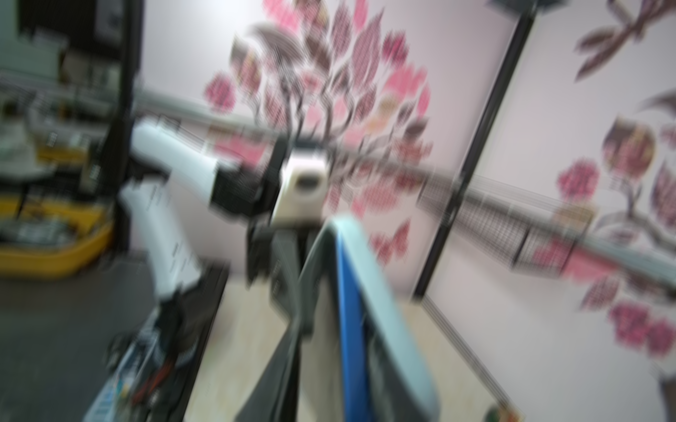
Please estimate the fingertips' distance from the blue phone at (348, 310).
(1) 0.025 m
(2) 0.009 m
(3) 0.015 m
(1)
